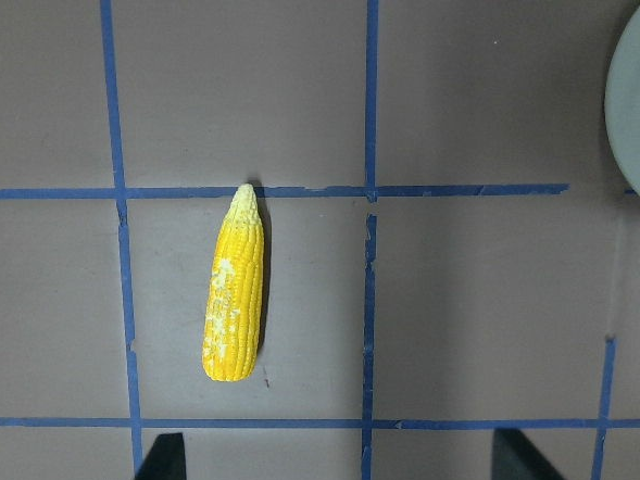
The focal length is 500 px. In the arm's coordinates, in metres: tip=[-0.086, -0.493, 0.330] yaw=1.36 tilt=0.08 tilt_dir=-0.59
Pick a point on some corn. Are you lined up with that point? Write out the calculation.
Corn: pixel (233, 310)
Going straight down, the gripper lands at: (317, 261)
Error right in the image ≈ -0.079 m
Error up in the image ≈ -0.038 m
Image right, in the arm's axes = (cos(yaw), sin(yaw)) = (cos(1.36), sin(1.36)) = (0.209, 0.978)
Image up, in the arm's axes = (-sin(yaw), cos(yaw)) = (-0.978, 0.209)
Move = error right × image right + error up × image up = -0.079 × (0.209, 0.978) + (-0.038) × (-0.978, 0.209) = (0.021, -0.085) m
Target = tip + move = (-0.086, -0.493) + (0.021, -0.085) = (-0.065, -0.578) m
Length of the move = √(0.021² + (-0.085)²) = 0.088 m
Lined up (within 0.02 m)? 0.088 ≥ 0.02, so no
